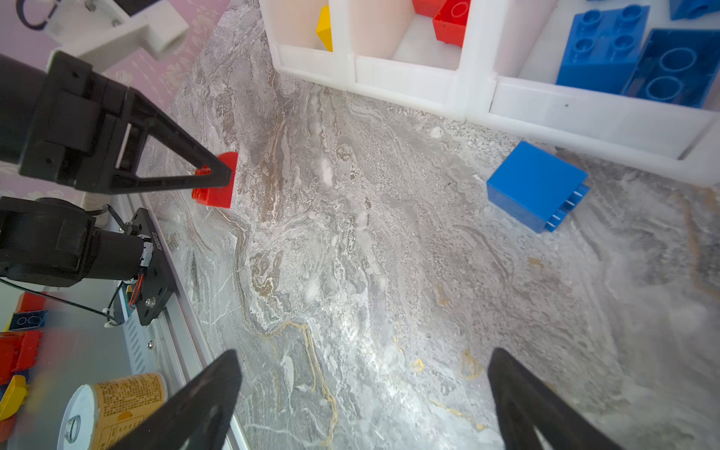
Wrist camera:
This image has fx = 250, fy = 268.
Does a rightward nudge carry the red lego at (x=208, y=195) toward the centre or away from the centre of the image?
=> toward the centre
From the camera's view, which of right or left makes the statement 'the blue lego at (x=536, y=186) lies to the ___ of the red lego at (x=208, y=195)' untrue?
=> left
If the image were cropped to keep only x >= width / 2, would the blue lego at (x=536, y=186) be cut out?
=> no
